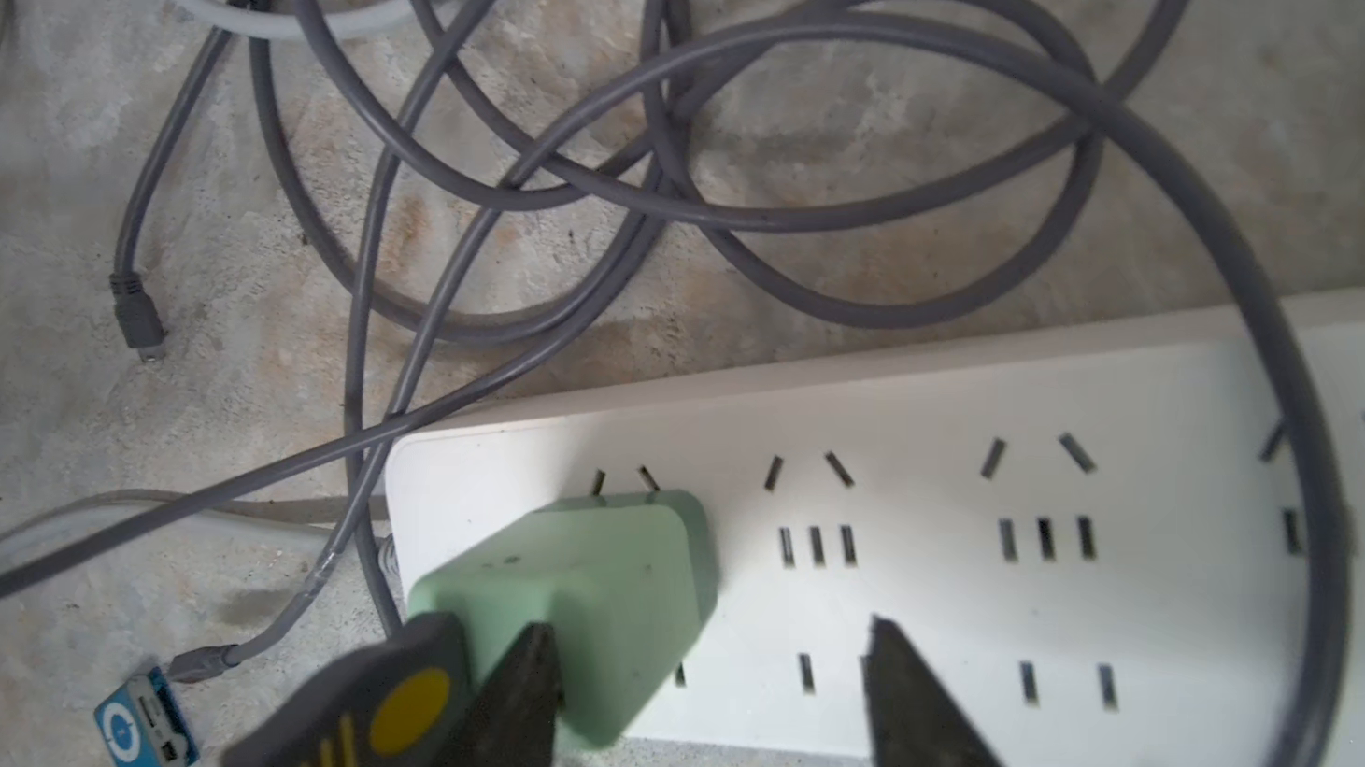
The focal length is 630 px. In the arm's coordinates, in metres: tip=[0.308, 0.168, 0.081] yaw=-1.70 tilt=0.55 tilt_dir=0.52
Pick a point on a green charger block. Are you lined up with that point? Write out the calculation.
Green charger block: at (601, 567)
Where the gripper would land: (768, 545)
Gap right in the picture ≈ -0.017 m
Gap up in the picture ≈ 0.009 m, ignoring height (the point only appears below the landing spot because of the viewpoint)
Picture right, in the arm's axes = (cos(yaw), sin(yaw)) = (cos(-1.70), sin(-1.70)) = (-0.129, -0.992)
Picture up, in the arm's axes = (-sin(yaw), cos(yaw)) = (0.992, -0.129)
Move = gap right · picture right + gap up · picture up = -0.017 · (-0.129, -0.992) + 0.009 · (0.992, -0.129) = (0.011, 0.016) m
Goal = tip + move = (0.308, 0.168) + (0.011, 0.016) = (0.319, 0.184) m
Distance to move = √(0.011² + 0.016²) = 0.019 m
Lined up (within 0.02 m)? 0.019 < 0.02, so yes
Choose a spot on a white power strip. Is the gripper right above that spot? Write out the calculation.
White power strip: at (1024, 493)
Where the gripper would land: (768, 545)
Gap right in the picture ≈ 0.048 m
Gap up in the picture ≈ 0.016 m
Picture right, in the arm's axes = (cos(yaw), sin(yaw)) = (cos(-1.70), sin(-1.70)) = (-0.129, -0.992)
Picture up, in the arm's axes = (-sin(yaw), cos(yaw)) = (0.992, -0.129)
Move = gap right · picture right + gap up · picture up = 0.048 · (-0.129, -0.992) + 0.016 · (0.992, -0.129) = (0.010, -0.050) m
Goal = tip + move = (0.308, 0.168) + (0.010, -0.050) = (0.318, 0.118) m
Distance to move = √(0.010² + (-0.050)²) = 0.051 m
Lined up (within 0.02 m)? 0.051 ≥ 0.02, so no
